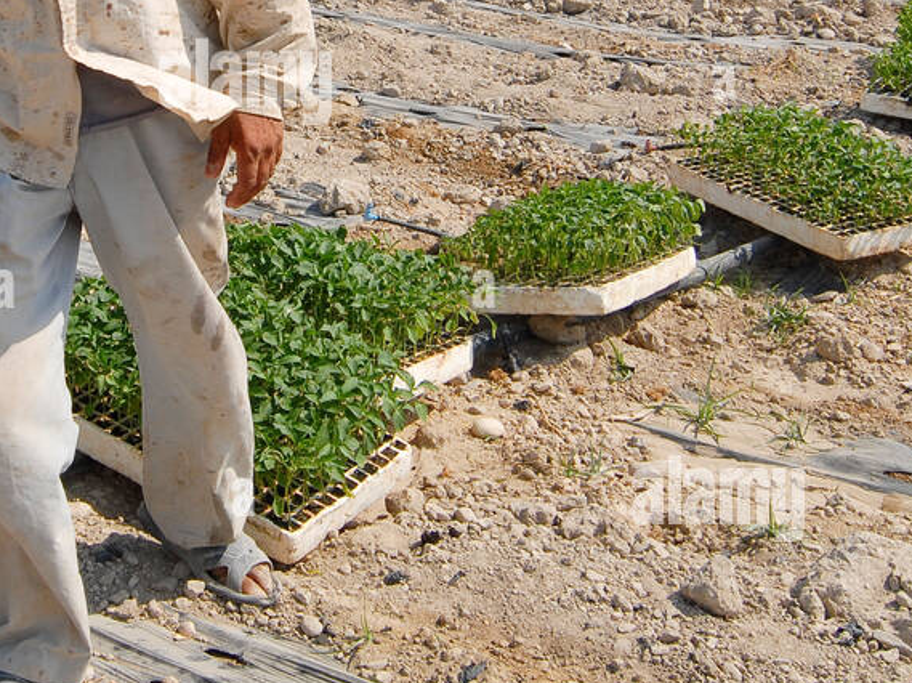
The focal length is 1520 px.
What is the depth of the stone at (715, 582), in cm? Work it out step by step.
Opposite edges: (698, 570), (741, 613)
Actual span ~ 11.9 cm
Span in the image = sqrt((741 - 698)**2 + (613 - 570)**2) = 61 px
Depth = focal length * actual span / span in the image = 1520 * 11.9 / 61 = 296.5 cm
